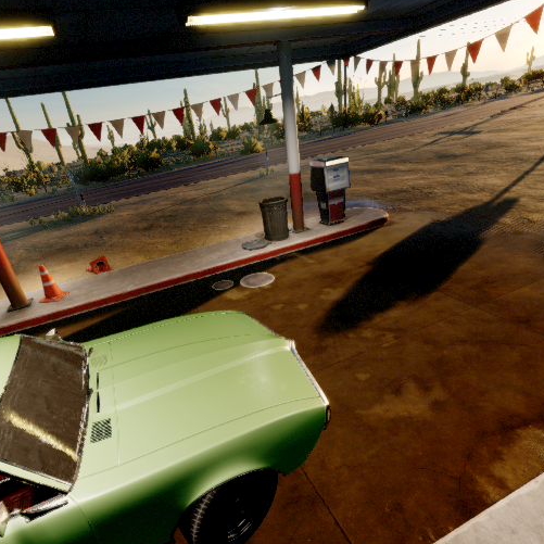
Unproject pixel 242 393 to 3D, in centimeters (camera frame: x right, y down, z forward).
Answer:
(-23, 91, 253)

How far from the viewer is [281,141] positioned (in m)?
32.3

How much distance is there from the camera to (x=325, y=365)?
4209 mm

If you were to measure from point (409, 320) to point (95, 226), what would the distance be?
11414mm

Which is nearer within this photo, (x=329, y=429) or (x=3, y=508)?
(x=3, y=508)

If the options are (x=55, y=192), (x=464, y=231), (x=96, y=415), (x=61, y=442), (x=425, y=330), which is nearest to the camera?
(x=61, y=442)

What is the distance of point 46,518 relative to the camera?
173 centimetres

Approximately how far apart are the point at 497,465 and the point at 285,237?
603 centimetres

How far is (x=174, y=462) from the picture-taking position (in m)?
2.01

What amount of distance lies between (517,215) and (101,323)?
9168mm

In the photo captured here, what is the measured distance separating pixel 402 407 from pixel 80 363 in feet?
10.3

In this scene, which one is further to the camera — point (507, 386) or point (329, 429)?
point (507, 386)

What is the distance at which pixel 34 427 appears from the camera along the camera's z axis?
2030 mm

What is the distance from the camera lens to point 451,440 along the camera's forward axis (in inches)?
125

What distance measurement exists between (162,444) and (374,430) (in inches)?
81.3

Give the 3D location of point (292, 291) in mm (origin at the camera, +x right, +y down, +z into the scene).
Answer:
(337, 363, 6144)

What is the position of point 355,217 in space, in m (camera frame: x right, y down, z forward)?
(2.09, -1.35, 9.19)

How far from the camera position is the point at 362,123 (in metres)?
37.2

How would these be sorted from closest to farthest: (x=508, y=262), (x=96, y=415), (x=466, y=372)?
(x=96, y=415)
(x=466, y=372)
(x=508, y=262)

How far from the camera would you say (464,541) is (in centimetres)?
220

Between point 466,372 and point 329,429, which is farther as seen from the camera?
point 466,372

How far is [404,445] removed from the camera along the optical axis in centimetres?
315

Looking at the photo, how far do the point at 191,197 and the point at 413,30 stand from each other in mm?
9283
